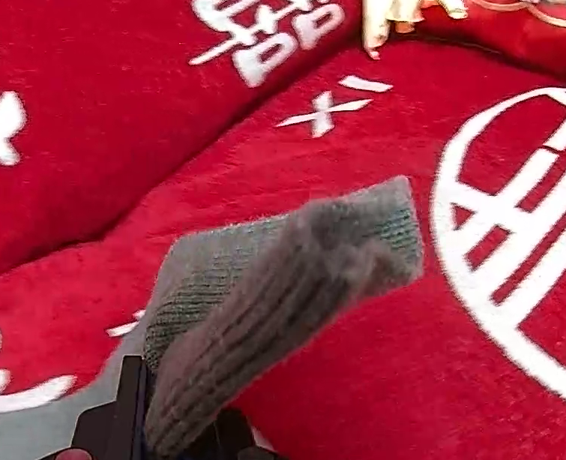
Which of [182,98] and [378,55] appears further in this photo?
[378,55]

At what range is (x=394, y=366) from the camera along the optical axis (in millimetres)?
229

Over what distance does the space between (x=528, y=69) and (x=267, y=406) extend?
37.7cm

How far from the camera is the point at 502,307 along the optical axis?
0.762 feet

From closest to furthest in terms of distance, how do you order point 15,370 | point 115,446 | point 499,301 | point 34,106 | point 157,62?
point 115,446, point 499,301, point 15,370, point 34,106, point 157,62

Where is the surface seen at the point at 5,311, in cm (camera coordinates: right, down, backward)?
(-22.3, 6.6, -32.2)

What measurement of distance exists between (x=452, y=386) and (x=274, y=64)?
31.8cm

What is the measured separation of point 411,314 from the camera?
0.810ft

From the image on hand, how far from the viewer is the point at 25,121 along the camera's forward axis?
0.316m

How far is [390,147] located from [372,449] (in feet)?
0.732

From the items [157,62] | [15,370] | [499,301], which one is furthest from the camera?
[157,62]

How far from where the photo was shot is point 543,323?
21.8 centimetres

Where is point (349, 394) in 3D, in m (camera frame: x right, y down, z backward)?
(0.037, 0.082, -0.225)

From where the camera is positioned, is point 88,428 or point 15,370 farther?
point 15,370

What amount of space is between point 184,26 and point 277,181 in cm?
15.7

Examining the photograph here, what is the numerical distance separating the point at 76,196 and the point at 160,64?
133 millimetres

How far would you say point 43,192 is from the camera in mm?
336

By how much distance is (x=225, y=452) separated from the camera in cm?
7.9

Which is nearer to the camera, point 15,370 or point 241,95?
point 15,370

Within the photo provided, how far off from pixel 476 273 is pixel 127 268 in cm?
25.2

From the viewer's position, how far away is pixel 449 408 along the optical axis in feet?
0.677

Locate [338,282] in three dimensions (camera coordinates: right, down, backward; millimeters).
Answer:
(8, 7, -64)

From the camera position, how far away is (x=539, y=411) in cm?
19.1
